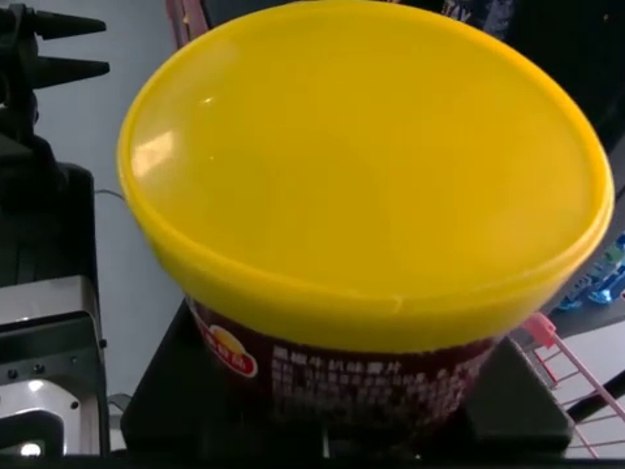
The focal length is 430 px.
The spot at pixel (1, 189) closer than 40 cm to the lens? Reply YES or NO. NO
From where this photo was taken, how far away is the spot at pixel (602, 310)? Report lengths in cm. Approximately 83.5 cm.
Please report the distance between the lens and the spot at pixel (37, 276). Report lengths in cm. Close to 46.2 cm.
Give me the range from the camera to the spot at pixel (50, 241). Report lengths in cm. 49.3 cm.
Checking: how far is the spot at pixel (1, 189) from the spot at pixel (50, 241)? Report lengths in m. Straight line: 0.085 m.
